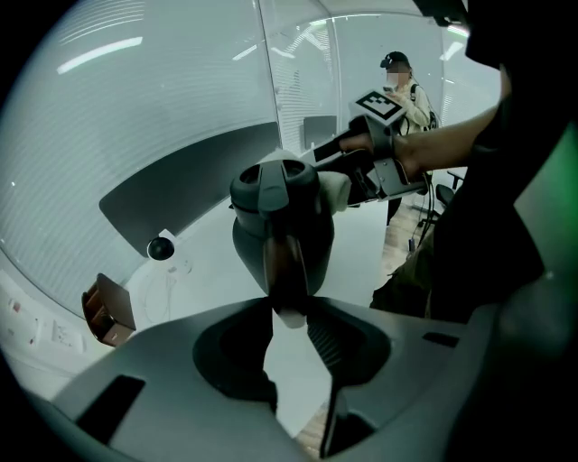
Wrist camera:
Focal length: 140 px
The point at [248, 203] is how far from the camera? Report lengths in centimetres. 12.2 centimetres
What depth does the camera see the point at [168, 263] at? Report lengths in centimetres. 26.0 centimetres
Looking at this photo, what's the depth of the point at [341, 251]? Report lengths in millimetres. 315 millimetres
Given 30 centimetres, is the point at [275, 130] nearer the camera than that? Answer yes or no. No
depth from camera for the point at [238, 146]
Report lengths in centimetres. 50.4 centimetres
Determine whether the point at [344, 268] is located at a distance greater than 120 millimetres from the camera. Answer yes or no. Yes
